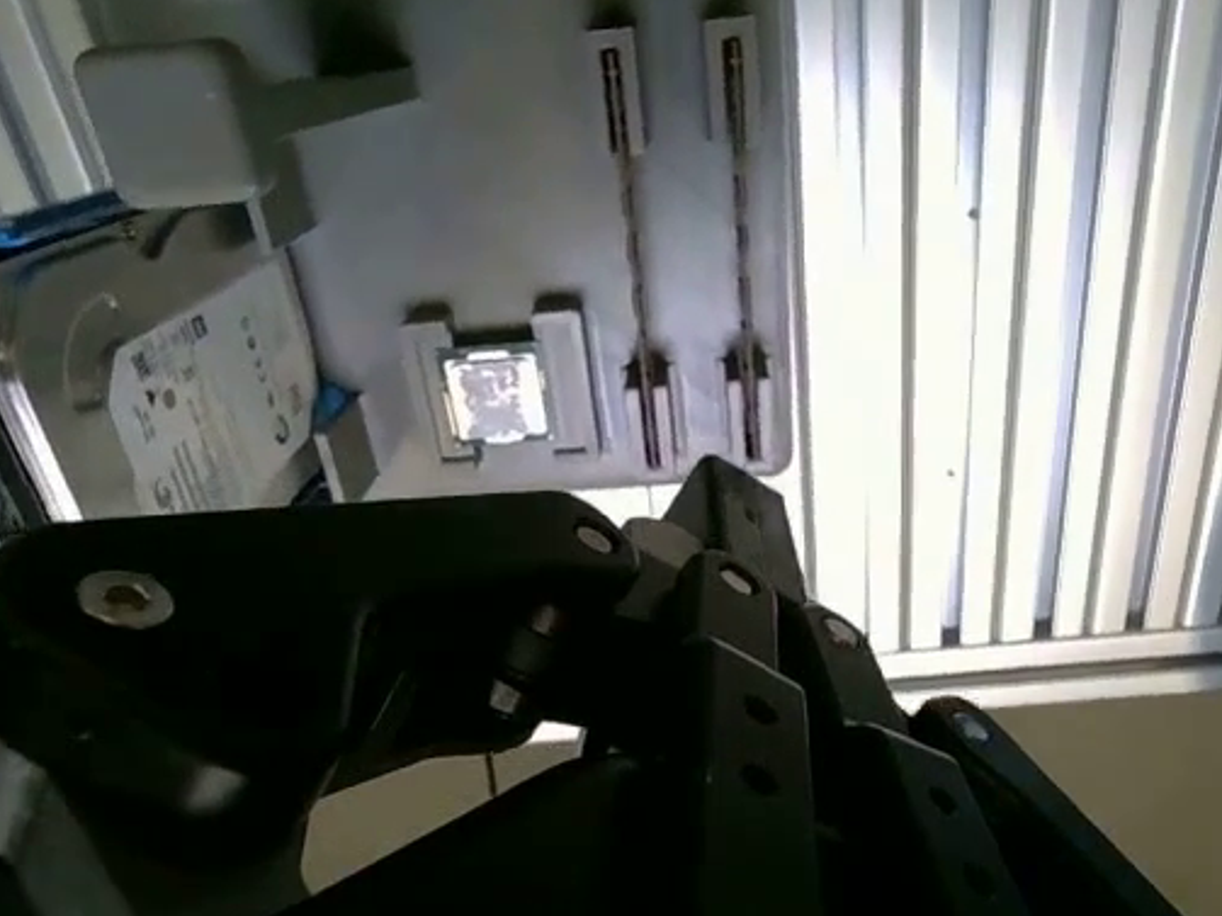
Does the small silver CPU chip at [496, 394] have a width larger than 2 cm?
yes
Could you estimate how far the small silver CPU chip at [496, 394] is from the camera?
345 mm
